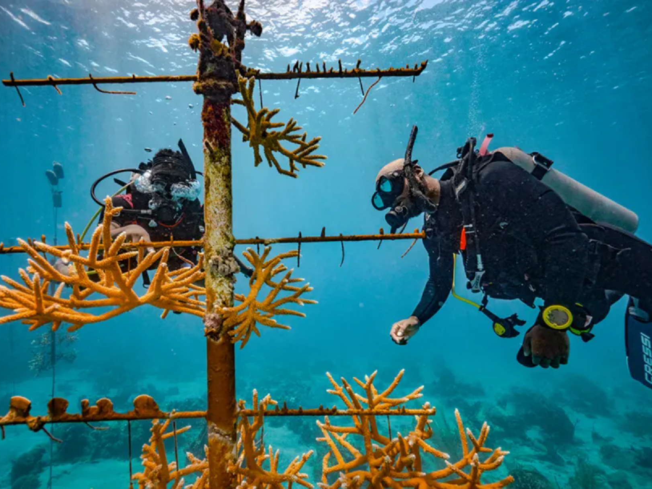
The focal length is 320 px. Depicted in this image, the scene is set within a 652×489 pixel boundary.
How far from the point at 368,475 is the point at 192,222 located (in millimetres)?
3575

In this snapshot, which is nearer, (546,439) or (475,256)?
(475,256)

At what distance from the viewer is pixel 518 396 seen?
736 inches

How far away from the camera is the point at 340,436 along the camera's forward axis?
2765 millimetres

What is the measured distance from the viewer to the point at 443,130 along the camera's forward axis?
116 ft

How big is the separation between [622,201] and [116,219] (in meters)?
70.8

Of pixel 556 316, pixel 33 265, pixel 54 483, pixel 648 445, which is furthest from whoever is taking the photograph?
pixel 648 445

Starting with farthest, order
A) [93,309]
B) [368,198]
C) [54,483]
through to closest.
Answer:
[368,198] → [54,483] → [93,309]

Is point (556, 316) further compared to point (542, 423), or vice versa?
point (542, 423)

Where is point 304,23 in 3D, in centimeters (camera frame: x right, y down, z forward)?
(-148, -1447, 2069)

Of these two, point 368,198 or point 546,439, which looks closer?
point 546,439

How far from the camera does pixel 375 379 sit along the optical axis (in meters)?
26.9

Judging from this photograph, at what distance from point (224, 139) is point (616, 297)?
5.03m

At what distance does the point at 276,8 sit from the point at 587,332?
73.0ft

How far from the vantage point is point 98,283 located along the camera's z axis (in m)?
1.98

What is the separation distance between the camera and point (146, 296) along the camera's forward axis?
6.33 feet

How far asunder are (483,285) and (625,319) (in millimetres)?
2431

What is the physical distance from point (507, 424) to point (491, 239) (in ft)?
51.4

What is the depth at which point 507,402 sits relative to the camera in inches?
752

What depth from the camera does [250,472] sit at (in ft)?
6.85

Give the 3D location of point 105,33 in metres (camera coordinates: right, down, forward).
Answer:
(-14.10, -13.44, 19.53)

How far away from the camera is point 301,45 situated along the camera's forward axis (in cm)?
2303

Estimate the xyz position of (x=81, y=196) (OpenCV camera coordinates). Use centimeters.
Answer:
(-4381, -866, 5462)
